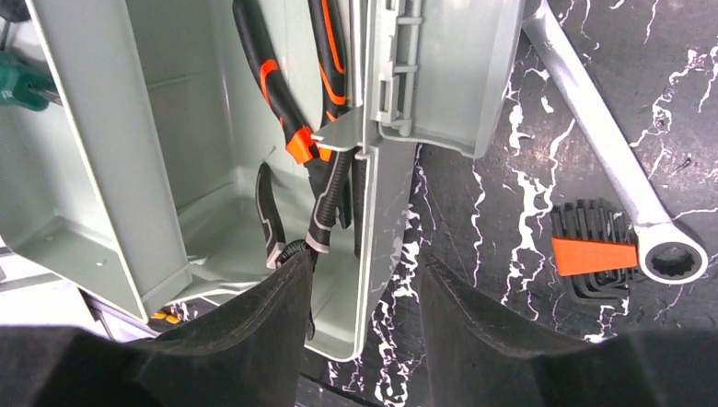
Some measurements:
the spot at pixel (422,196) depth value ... 322 mm
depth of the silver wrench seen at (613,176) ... 248 mm
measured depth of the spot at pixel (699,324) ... 262 mm
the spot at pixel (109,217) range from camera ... 233 mm
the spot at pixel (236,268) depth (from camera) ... 352 mm
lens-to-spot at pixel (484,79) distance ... 169 mm
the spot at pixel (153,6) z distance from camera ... 285 mm
